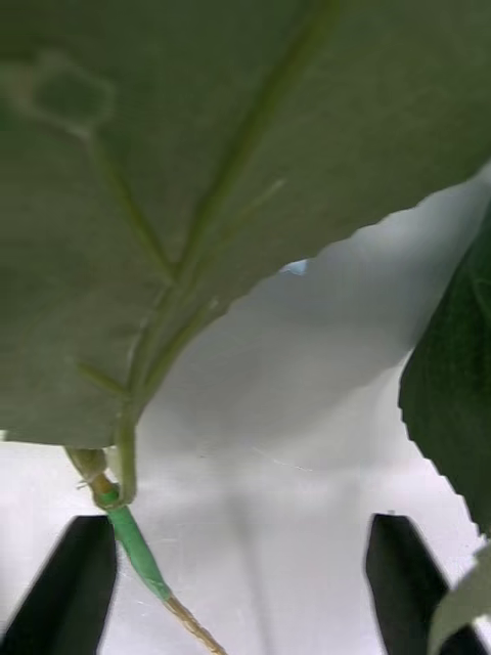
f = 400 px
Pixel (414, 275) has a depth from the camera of 4.6 inches.
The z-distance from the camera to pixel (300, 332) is 4.6 inches.
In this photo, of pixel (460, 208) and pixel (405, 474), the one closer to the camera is pixel (460, 208).
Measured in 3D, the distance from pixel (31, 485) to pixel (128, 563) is 1.7 inches.
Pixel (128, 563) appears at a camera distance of 5.2 inches.
